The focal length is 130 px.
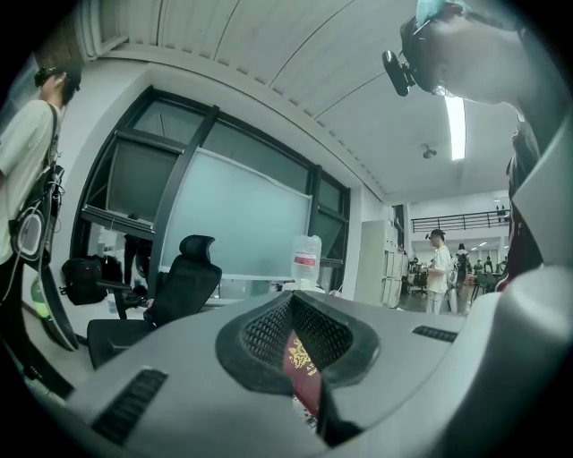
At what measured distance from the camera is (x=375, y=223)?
77.58 inches

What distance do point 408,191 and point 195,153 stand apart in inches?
155.59

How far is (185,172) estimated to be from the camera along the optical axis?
105.9 centimetres

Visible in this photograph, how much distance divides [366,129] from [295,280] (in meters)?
2.083

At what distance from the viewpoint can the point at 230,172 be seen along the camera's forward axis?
4.440 feet

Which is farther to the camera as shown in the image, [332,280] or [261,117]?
[332,280]

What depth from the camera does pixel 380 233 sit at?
6.109 ft

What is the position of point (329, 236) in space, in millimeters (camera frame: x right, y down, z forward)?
(763, 179, 2354)

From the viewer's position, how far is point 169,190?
36.86 inches

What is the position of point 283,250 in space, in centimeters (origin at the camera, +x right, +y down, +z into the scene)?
(-4.8, 29.6, 168.7)

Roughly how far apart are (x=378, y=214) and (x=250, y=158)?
2.856 m

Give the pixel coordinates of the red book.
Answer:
(302, 368)

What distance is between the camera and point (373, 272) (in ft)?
5.935

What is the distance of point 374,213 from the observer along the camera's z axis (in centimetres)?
260.6

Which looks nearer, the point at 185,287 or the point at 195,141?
the point at 185,287

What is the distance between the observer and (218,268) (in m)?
0.736

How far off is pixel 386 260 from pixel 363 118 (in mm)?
2078

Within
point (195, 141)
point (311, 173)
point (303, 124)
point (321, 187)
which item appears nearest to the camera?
point (195, 141)
